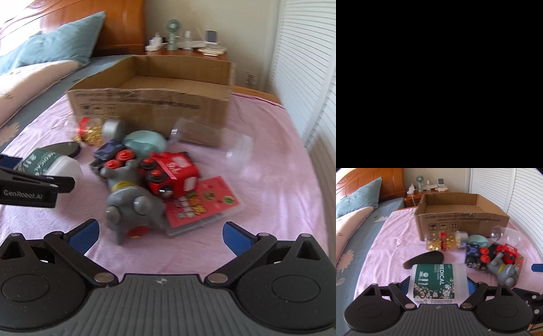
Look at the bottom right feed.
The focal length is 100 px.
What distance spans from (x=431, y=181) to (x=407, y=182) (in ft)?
0.967

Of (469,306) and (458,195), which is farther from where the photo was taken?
(458,195)

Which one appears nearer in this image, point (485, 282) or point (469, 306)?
point (469, 306)

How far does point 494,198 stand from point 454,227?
2.529 feet

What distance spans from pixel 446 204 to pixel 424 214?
0.851 feet

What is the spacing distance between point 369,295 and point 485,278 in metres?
0.191

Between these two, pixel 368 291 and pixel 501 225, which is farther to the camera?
pixel 501 225

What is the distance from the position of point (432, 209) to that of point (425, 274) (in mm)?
305

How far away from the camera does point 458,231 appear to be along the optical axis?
0.674ft

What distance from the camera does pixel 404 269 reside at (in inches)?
7.60

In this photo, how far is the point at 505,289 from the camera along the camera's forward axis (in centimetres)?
7.5

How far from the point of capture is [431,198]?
368 millimetres

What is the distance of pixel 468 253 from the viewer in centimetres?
18.0

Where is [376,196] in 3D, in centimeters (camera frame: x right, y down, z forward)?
(-61.6, -58.6, 69.0)

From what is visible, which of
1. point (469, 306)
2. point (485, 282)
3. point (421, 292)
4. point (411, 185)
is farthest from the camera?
point (411, 185)

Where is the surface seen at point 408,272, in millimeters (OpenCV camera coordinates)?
(-61, 37, 187)

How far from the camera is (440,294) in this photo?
115 mm

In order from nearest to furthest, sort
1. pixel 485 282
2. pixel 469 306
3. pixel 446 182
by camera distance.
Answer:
pixel 469 306 → pixel 485 282 → pixel 446 182

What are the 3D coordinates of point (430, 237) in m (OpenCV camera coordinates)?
(-0.018, -0.043, 0.234)

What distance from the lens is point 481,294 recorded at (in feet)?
0.234

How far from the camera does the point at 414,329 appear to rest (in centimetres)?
3.8

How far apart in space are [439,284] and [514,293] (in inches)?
3.61

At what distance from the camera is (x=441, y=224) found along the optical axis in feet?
0.690
